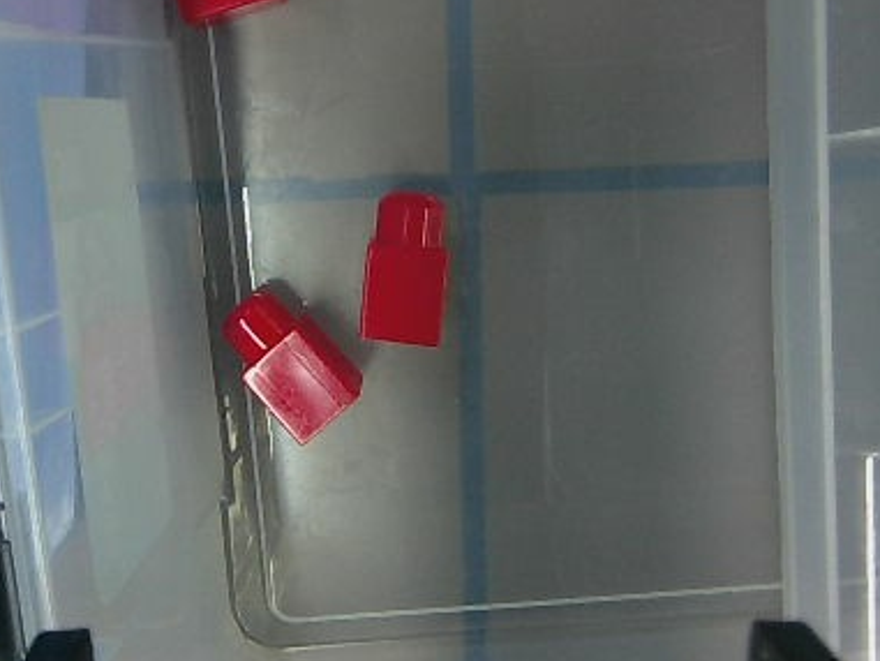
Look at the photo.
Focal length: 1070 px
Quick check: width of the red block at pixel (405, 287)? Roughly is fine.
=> around 3 cm
